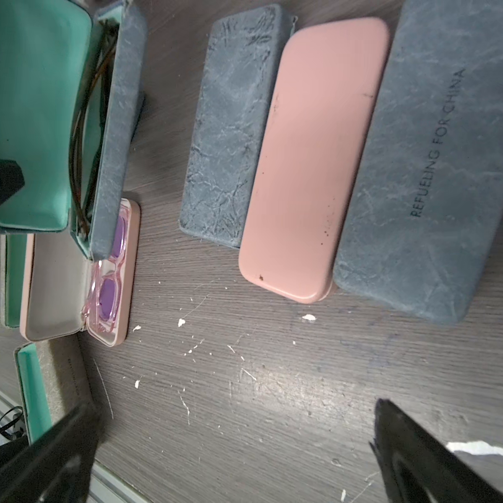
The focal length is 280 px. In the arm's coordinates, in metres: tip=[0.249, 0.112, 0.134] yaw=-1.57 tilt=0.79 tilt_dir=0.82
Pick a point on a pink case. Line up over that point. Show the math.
Pink case: at (311, 161)
Where the gripper would land: (355, 338)
Gap right in the image ≈ -0.017 m
Gap up in the image ≈ 0.109 m
Image right, in the arm's axes = (cos(yaw), sin(yaw)) = (cos(-1.57), sin(-1.57)) = (0.001, -1.000)
Image up, in the arm's axes = (-sin(yaw), cos(yaw)) = (1.000, 0.001)
Move = gap right · image right + gap up · image up = -0.017 · (0.001, -1.000) + 0.109 · (1.000, 0.001) = (0.109, 0.017) m
Goal = tip + move = (0.249, 0.112) + (0.109, 0.017) = (0.358, 0.129) m
Distance to move = √(0.109² + 0.017²) = 0.110 m
Lined up to begin with (within 0.02 m)? 0.110 ≥ 0.02, so no
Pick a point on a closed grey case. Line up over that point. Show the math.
Closed grey case: at (450, 174)
Where the gripper would land: (355, 338)
Gap right in the image ≈ 0.056 m
Gap up in the image ≈ 0.088 m
Image right, in the arm's axes = (cos(yaw), sin(yaw)) = (cos(-1.57), sin(-1.57)) = (0.001, -1.000)
Image up, in the arm's axes = (-sin(yaw), cos(yaw)) = (1.000, 0.001)
Move = gap right · image right + gap up · image up = 0.056 · (0.001, -1.000) + 0.088 · (1.000, 0.001) = (0.088, -0.056) m
Goal = tip + move = (0.249, 0.112) + (0.088, -0.056) = (0.337, 0.056) m
Distance to move = √(0.088² + (-0.056)²) = 0.104 m
Lined up to begin with (within 0.02 m)? 0.104 ≥ 0.02, so no
